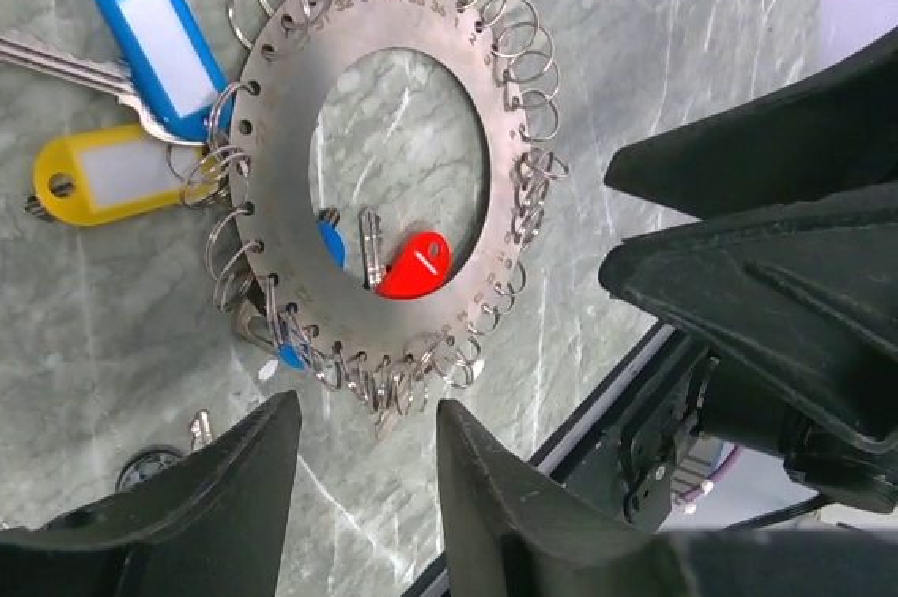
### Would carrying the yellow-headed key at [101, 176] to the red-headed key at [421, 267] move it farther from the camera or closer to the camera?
farther

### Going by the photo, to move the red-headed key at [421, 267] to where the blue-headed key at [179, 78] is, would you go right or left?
left

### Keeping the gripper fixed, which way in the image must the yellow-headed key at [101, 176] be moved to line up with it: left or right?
right

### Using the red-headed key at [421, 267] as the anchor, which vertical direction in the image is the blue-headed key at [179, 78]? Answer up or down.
up

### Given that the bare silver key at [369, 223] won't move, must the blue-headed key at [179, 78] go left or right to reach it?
right

